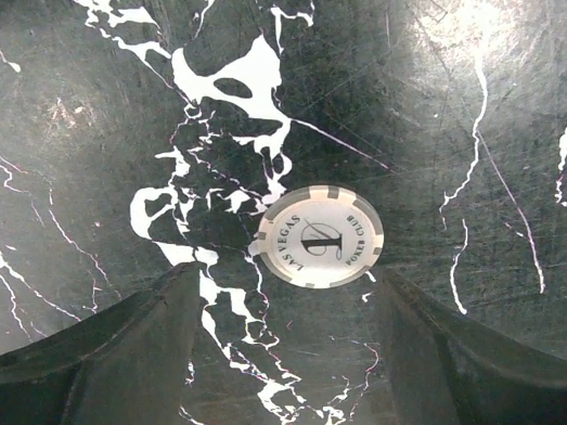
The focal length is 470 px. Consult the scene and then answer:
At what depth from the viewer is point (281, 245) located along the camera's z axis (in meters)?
0.153

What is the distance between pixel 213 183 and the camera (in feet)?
0.461

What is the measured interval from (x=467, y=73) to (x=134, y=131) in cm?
9.0

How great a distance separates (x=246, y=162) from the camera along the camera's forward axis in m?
0.136

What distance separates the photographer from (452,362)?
0.078 metres

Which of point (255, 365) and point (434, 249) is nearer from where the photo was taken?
point (434, 249)

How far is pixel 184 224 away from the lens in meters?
0.150

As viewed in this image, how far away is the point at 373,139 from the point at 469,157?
1.14 inches

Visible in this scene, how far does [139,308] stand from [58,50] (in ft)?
0.224

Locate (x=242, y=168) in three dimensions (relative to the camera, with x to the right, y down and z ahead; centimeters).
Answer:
(-1.2, -1.3, 13.7)

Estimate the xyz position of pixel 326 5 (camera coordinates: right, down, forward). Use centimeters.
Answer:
(1.0, -4.9, 11.1)

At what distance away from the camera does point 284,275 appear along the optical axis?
16.1cm

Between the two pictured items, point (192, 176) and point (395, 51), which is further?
point (192, 176)

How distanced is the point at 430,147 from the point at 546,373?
3.07 inches

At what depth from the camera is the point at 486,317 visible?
0.564ft

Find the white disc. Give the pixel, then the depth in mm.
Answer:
(321,236), 150 mm

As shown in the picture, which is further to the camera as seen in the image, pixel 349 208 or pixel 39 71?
pixel 349 208

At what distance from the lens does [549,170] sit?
0.135 m
